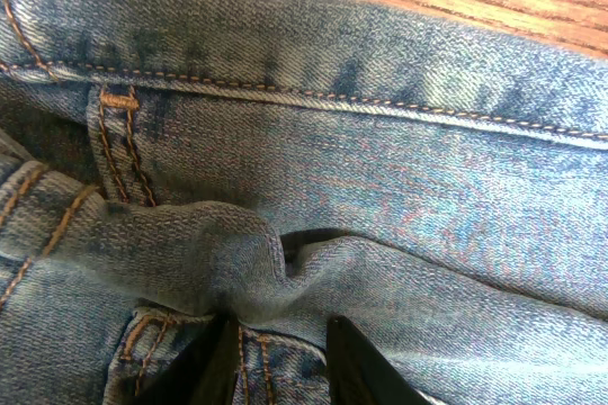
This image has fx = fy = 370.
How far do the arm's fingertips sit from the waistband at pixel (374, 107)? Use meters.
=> 0.060 meters.
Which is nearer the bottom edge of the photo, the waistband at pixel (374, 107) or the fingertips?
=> The fingertips.
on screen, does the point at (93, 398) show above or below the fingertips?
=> Below.
